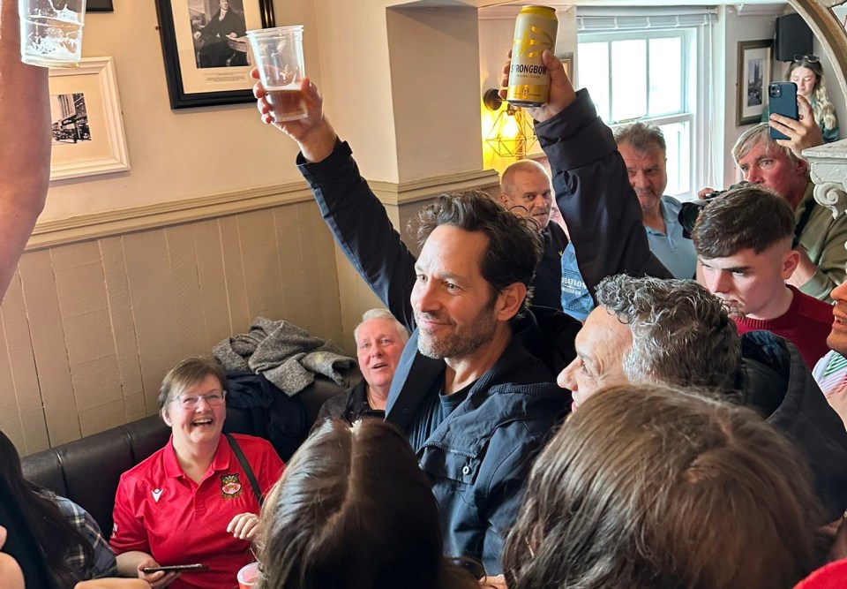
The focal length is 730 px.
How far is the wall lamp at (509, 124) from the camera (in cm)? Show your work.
Edge pixels: (498, 89), (501, 158)
True size ≈ 33.8 cm
Size in the image = √((501 - 498)² + (158 - 89)²) = 69 px
Depth = focal length · true size / size in the image = 730 · 33.8 / 69 = 357.6 cm
